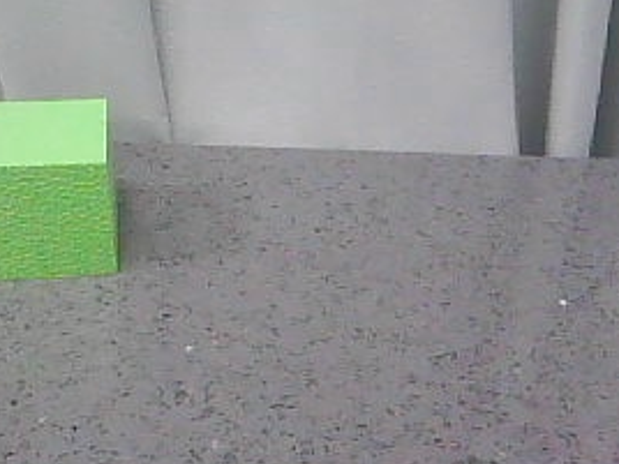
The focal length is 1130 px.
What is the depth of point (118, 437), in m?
0.443
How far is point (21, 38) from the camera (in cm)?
58.8
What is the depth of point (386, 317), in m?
0.513
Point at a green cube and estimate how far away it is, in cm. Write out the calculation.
Position in the image: (38, 158)
Opposite edges: (35, 102), (44, 275)
Apparent size = sqrt((44 - 35)^2 + (275 - 102)^2) = 173 px
Real size ≈ 8.1 cm
Distance = focal length * real size / apparent size = 1130 * 8.1 / 173 = 52.9 cm
